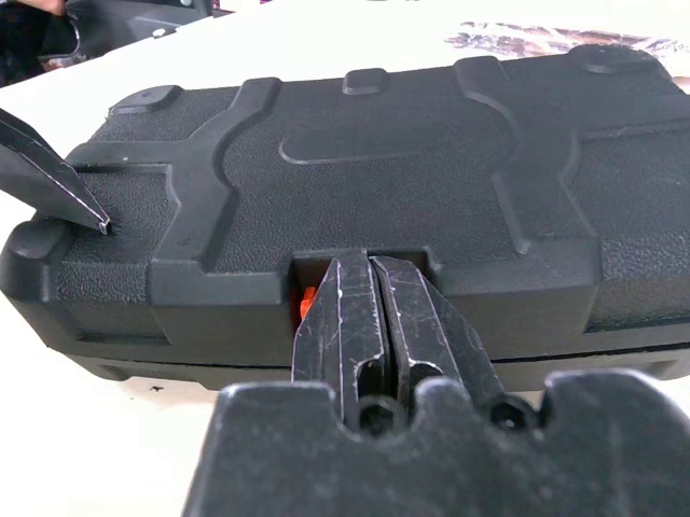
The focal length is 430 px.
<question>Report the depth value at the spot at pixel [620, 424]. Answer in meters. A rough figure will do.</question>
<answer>0.04 meters</answer>
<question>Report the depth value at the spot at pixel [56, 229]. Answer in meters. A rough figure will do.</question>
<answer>0.13 meters</answer>
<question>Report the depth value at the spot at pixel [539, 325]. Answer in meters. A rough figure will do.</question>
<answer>0.10 meters</answer>
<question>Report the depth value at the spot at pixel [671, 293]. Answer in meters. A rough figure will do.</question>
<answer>0.10 meters</answer>
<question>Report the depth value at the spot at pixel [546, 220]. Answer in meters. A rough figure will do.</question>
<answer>0.11 meters</answer>
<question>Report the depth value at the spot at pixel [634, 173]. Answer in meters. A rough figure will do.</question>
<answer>0.12 meters</answer>
